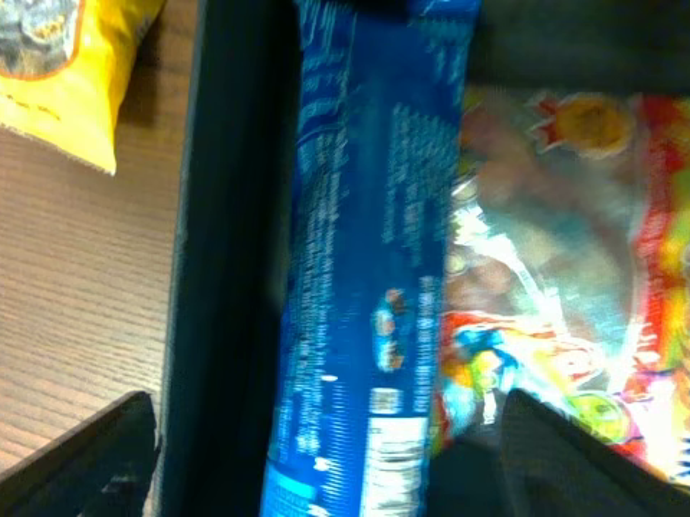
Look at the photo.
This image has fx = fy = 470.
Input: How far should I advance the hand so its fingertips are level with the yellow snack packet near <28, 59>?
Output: ~10.8 centimeters
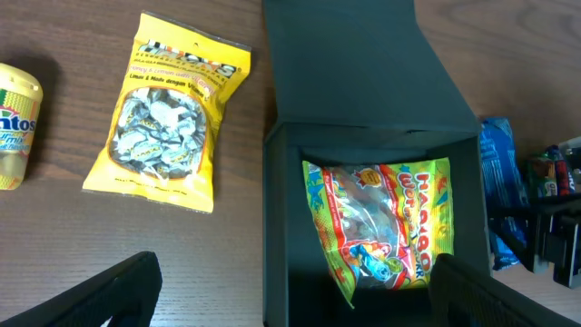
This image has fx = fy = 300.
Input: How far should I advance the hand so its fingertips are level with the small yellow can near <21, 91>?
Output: ~15.1 centimeters
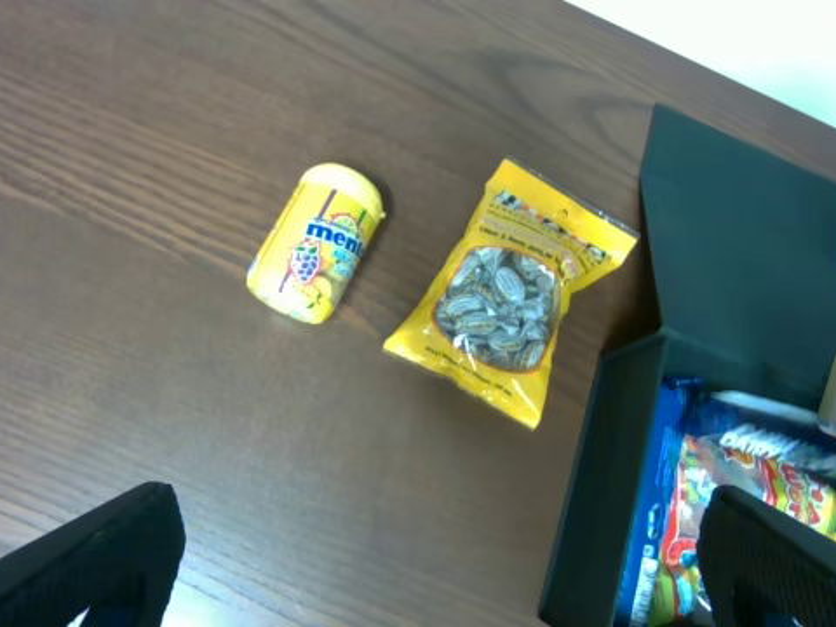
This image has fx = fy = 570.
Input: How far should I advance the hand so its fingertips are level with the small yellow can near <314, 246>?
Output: ~24.6 centimeters
